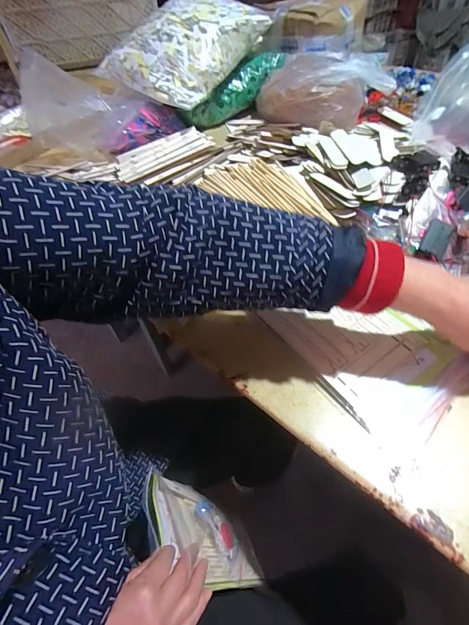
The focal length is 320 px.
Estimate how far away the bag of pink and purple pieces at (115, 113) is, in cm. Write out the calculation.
Edge pixels: (20, 62), (183, 128)
Real size ≈ 39.8 cm
Apparent size = √((183 − 20)² + (128 − 62)²) = 176 px
Distance = focal length × real size / apparent size = 320 × 39.8 / 176 = 72.4 cm
